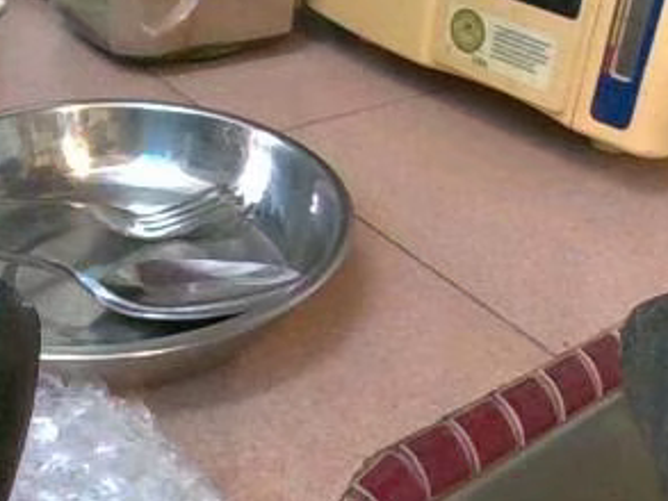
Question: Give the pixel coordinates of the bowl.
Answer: (290,194)

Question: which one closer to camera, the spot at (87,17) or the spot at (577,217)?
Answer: spot at (577,217)

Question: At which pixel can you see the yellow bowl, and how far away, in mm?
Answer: not found

